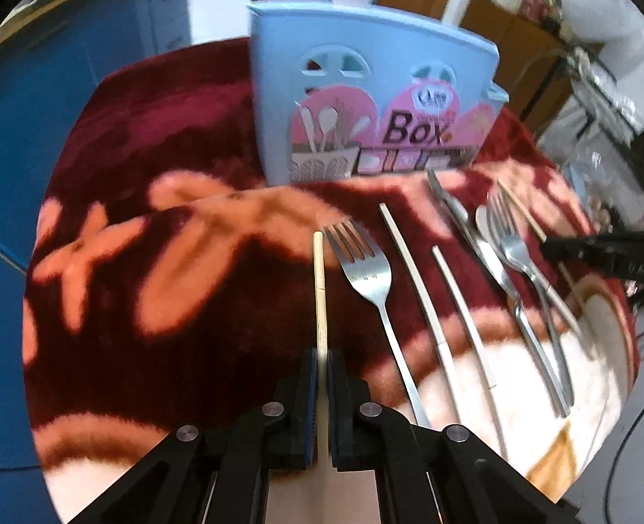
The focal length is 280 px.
Question: How far away from the viewer does point (461,416) sit?
Answer: 115 mm

Question: Could you estimate how far the chopstick seen at (320,286) is from the camera?
Answer: 137 mm

Question: Determine whether point (327,226) is positioned at a distance of less than 400 mm from the camera. Return a boolean.
Answer: true

Question: How far back is point (142,106) relative to point (356,241), as seen by the camera?
Answer: 49 mm

Question: Point (428,296) or point (120,154): which one is farther away from the camera?
Answer: point (120,154)

Question: i need the depth for the blanket seen at (196,290)
Answer: 130 mm

Question: depth from camera for point (445,194)
Answer: 175 mm

